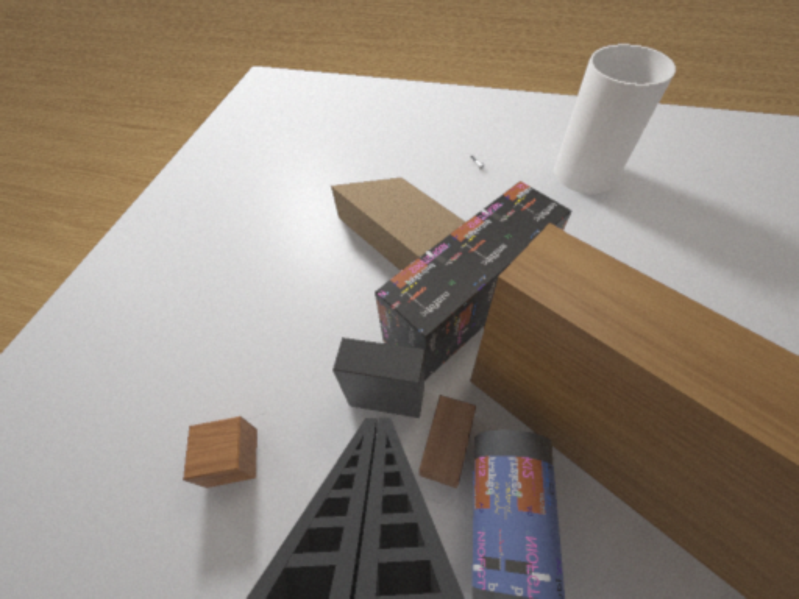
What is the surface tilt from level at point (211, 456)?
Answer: 0°.
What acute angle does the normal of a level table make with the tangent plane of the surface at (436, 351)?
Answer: 0°.
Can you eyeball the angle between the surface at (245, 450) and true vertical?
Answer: 1°.
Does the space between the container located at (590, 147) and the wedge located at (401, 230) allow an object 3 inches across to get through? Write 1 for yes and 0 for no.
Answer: 1
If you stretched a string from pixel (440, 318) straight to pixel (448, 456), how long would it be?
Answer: 3 inches.
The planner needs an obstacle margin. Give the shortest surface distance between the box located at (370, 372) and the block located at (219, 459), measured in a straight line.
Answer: 3 inches.
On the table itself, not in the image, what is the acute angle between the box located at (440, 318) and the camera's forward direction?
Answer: 51°.
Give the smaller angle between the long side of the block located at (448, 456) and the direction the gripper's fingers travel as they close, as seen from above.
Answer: 69°.
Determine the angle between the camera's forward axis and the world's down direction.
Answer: 33°.
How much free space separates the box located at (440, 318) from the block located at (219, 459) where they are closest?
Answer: 5 inches.
